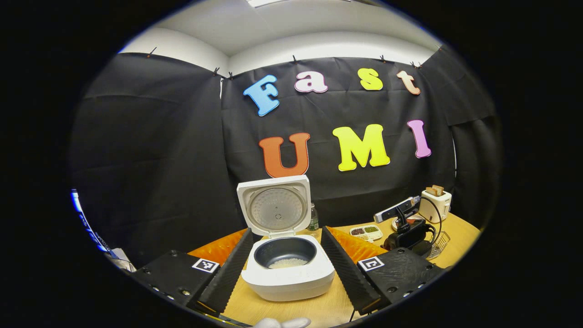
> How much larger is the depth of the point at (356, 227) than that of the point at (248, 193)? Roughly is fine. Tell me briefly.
by 18 centimeters
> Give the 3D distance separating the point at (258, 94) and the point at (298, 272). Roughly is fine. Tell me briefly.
approx 107 centimeters
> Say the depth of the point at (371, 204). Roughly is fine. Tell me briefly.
Estimated at 73 centimeters.
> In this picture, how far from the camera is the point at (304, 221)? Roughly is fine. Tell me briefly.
Approximately 47 centimeters.
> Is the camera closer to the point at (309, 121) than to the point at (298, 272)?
No
